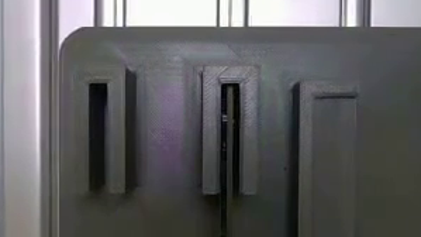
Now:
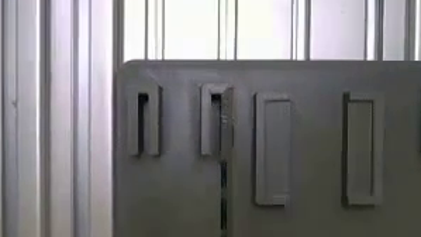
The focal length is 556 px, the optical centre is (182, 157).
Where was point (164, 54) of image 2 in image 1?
[126, 15]
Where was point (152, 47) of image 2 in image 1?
[107, 2]
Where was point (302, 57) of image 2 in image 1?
[358, 20]
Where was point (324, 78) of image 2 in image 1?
[412, 57]
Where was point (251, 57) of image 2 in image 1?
[284, 22]
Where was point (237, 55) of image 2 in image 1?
[251, 18]
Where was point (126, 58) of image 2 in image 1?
[64, 20]
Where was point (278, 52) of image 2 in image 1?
[319, 13]
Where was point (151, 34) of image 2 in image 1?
out of view
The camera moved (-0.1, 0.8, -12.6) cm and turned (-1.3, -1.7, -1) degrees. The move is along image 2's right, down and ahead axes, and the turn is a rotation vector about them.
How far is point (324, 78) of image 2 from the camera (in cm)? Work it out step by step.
Same point in image 1: (412, 57)
Lens distortion: small
With the camera's turn undone = (412, 57) rotated by (1.3, 1.7, 1) degrees = (434, 47)
Parallax in x = 434 - 324 = 110 px
Pixels from centre = 434 - 182 = 252 px
Depth = (focal length * move right - pixels from centre * move ahead) / parallax = (556 * (-0.1) - 252 * (-12.6)) / 110 = (-55.6 - (-3175.2)) / 110 = 3119.6 / 110 = 28.4 cm
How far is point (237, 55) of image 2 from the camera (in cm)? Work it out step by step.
Same point in image 1: (251, 18)
Lens distortion: small
With the camera's turn undone = (251, 18) rotated by (1.3, 1.7, 1) degrees = (271, 5)
Parallax in y = 5 - 55 = -50 px
Pixels from centre = 5 - 157 = -152 px
Depth = (focal length * move down - pixels from centre * move ahead) / parallax = (556 * 0.8 - (-152) * (-12.6)) / (-50) = (444.8 - 1915.2) / (-50) = -1470.4 / (-50) = 29.4 cm
